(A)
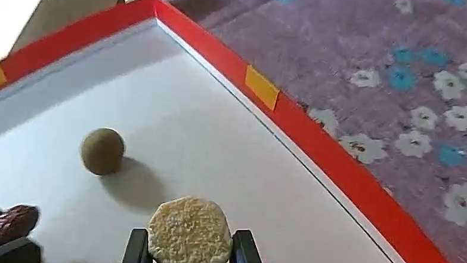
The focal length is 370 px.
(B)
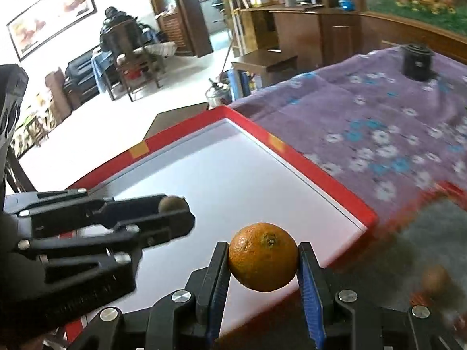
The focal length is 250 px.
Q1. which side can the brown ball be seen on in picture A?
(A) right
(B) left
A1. B

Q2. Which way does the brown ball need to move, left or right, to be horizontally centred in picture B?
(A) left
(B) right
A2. A

